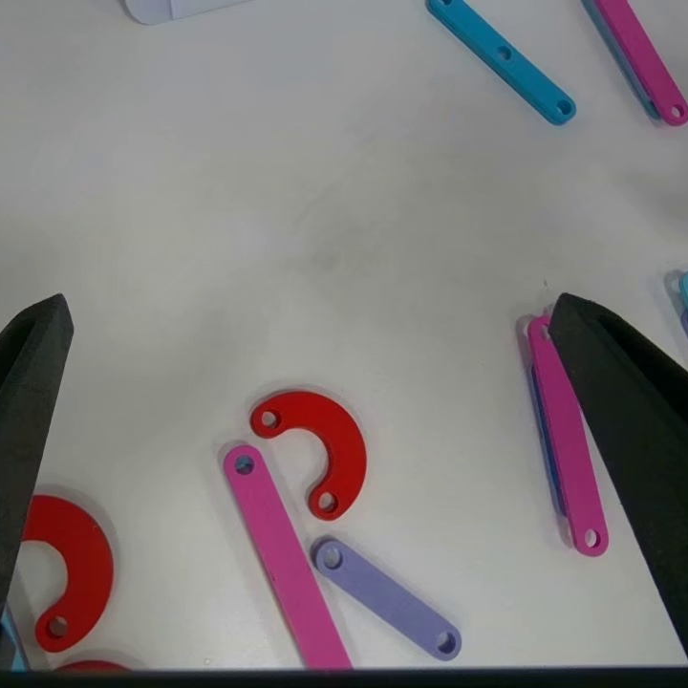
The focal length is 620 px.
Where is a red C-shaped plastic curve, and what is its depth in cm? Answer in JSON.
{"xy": [61, 526], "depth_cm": 28.1}
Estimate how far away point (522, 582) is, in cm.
32.2
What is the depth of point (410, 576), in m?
0.313
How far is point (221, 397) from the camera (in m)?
0.314
